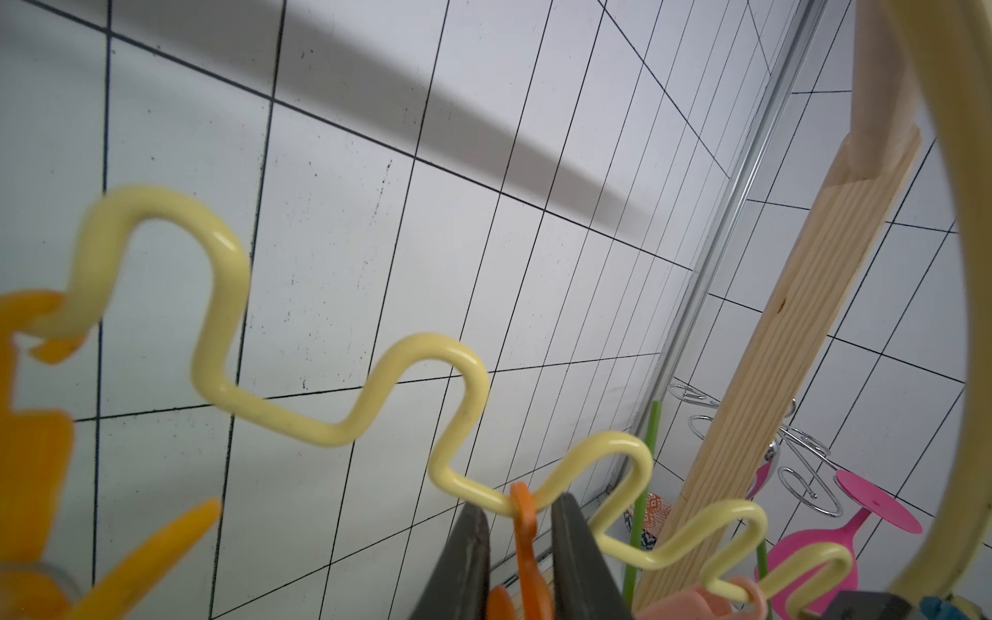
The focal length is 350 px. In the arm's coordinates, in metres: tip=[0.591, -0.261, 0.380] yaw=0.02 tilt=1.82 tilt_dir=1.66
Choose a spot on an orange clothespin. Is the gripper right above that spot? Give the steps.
Orange clothespin: at (527, 541)
Spot straight below the gripper: (512, 508)
Error right in the image ~ 0.004 m
Error up in the image ~ -0.010 m
Image right, in the arm's axes = (cos(yaw), sin(yaw)) = (cos(0.02), sin(0.02)) = (1.000, 0.020)
Image up, in the arm's axes = (-sin(yaw), cos(yaw)) = (-0.020, 1.000)
Move = error right * image right + error up * image up = 0.004 * (1.000, 0.020) + (-0.010) * (-0.020, 1.000) = (0.004, -0.010) m
Target = tip + move = (0.591, -0.261) + (0.004, -0.010) = (0.595, -0.271) m
Length of the move = sqrt(0.004**2 + (-0.010)**2) = 0.011 m
Lined up (within 0.02 m)? 0.011 < 0.02, so yes
